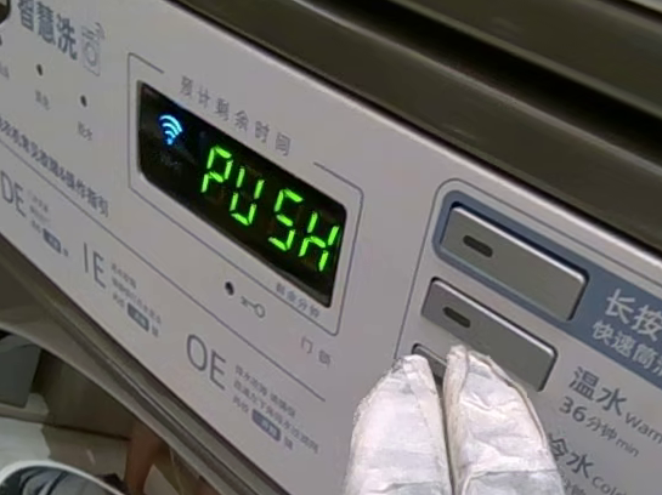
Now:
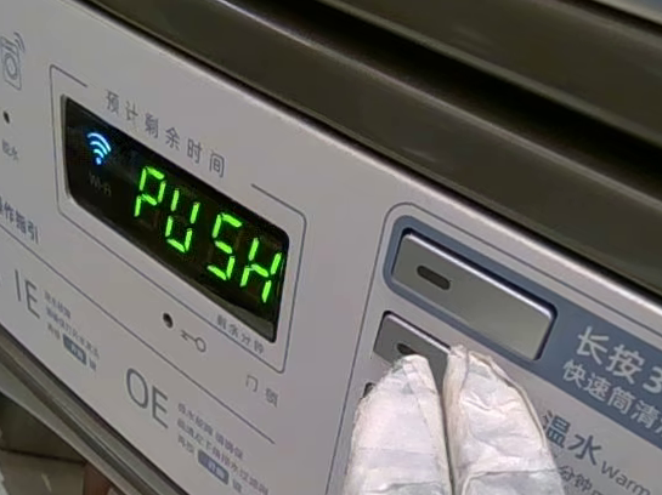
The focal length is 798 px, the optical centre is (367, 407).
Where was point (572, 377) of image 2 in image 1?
[601, 336]
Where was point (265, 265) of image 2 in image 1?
[323, 236]
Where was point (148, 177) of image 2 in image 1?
[216, 156]
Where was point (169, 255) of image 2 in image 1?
[233, 228]
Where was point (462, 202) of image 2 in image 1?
[505, 176]
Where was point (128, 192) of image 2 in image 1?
[196, 170]
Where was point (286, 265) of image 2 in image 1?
[343, 236]
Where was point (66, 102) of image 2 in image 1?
[141, 87]
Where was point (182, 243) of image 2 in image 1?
[246, 217]
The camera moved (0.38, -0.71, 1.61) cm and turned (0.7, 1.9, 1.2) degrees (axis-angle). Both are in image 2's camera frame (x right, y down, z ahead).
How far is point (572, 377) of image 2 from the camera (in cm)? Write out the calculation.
Match in image 1: (601, 336)
Lens distortion: small
With the camera's turn undone = (601, 336) rotated by (-0.7, -1.9, -1.2) degrees = (571, 342)
Shift in y = 342 − 377 = -35 px
Pixels from centre = 342 − 407 = -65 px
Depth = (focal length × move down − pixels from centre × move ahead) ÷ shift = (798 × (-0.71) − (-65) × 1.61) ÷ (-35) = (-566.58 − (-104.65)) ÷ (-35) = -461.93 ÷ (-35) = 13.2 cm
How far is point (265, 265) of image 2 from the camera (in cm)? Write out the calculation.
Match in image 1: (323, 236)
Lens distortion: small
With the camera's turn undone = (323, 236) rotated by (-0.7, -1.9, -1.2) degrees = (293, 247)
Shift in x = 293 − 265 = 28 px
Pixels from centre = 293 − 367 = -74 px
Depth = (focal length × move right − pixels from centre × move ahead) ÷ shift = (798 × 0.38 − (-74) × 1.61) ÷ 28 = (303.24 − (-119.14)) ÷ 28 = 422.38 ÷ 28 = 15.1 cm
